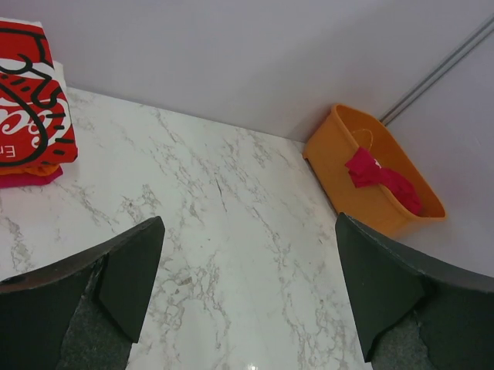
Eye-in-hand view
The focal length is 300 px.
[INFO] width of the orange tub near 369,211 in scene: 35.6 centimeters.
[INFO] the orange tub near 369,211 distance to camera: 67.1 centimeters.
